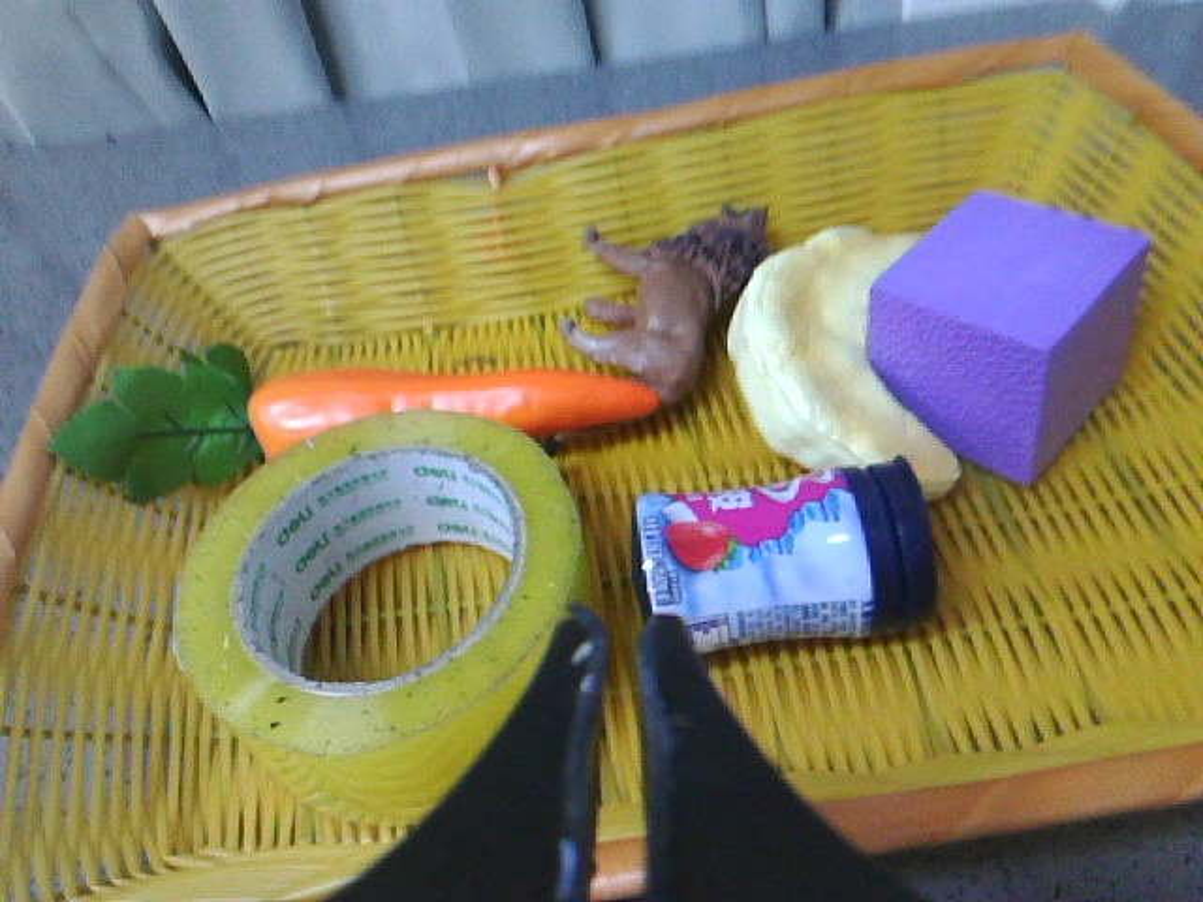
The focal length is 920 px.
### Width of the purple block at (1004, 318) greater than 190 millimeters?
No

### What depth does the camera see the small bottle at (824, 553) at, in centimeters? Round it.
~24 centimeters

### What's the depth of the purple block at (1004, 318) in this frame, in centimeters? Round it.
~27 centimeters

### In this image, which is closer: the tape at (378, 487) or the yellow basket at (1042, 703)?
The yellow basket

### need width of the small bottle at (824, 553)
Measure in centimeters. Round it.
~4 centimeters

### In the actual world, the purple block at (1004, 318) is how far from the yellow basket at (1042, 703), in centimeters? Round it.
~11 centimeters

